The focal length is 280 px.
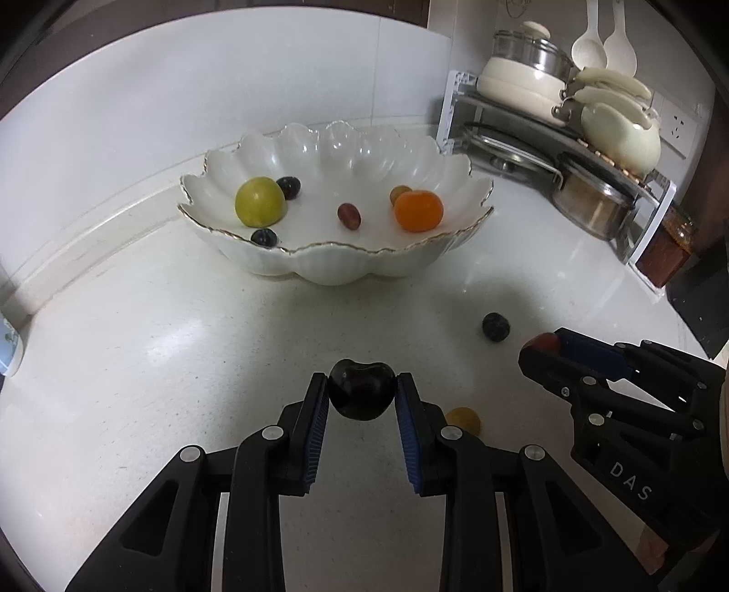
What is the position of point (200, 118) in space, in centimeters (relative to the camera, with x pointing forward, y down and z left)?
(22.6, -21.9, 18.6)

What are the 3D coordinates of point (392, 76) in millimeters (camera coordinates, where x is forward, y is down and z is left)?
(335, -375, -50)

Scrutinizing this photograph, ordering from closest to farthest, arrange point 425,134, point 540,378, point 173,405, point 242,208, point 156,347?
point 540,378
point 173,405
point 156,347
point 242,208
point 425,134

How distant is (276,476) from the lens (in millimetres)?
63

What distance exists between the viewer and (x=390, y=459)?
5.44 inches

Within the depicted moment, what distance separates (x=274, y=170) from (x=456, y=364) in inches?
11.40

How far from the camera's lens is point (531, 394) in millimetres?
166

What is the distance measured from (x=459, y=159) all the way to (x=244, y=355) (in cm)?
28.1

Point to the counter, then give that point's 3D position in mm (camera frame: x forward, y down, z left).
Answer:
(182, 342), at (174, 24, 131)

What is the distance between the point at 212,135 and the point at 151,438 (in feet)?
1.05

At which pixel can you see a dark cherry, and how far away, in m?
(362,390), 0.109 m

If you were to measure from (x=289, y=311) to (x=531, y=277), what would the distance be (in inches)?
9.09

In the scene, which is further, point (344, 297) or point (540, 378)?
point (344, 297)

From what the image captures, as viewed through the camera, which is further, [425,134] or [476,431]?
[425,134]

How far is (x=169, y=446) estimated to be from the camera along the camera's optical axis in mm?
126

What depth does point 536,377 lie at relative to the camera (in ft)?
0.41

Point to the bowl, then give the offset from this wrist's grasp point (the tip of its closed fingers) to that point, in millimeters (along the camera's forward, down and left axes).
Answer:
(337, 269), offset (29, -57, 14)

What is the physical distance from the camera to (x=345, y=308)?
204 mm

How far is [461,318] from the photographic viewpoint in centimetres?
20.5

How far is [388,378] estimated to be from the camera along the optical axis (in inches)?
4.45
